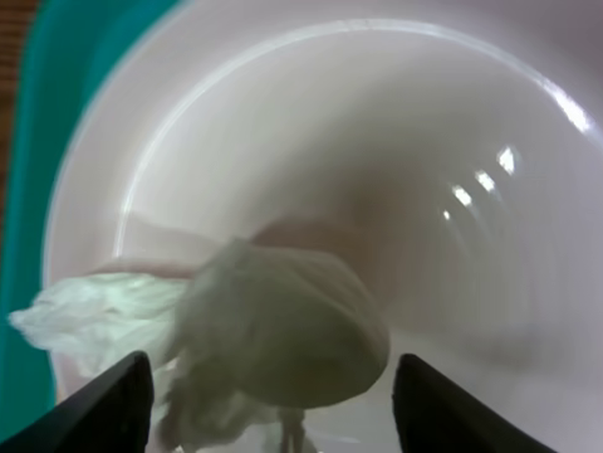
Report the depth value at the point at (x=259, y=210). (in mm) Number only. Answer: 130
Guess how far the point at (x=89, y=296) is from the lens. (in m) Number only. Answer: 0.127
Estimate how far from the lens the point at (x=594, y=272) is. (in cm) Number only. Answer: 11.0
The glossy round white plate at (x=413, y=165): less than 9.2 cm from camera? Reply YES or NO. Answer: NO.
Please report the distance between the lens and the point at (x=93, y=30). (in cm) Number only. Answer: 14.0
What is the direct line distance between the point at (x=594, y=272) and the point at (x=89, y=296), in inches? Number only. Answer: 5.7
